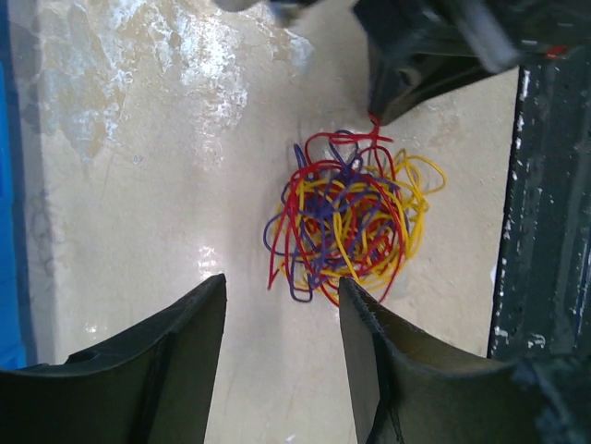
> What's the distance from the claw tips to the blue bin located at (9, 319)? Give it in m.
The gap is 0.159 m.
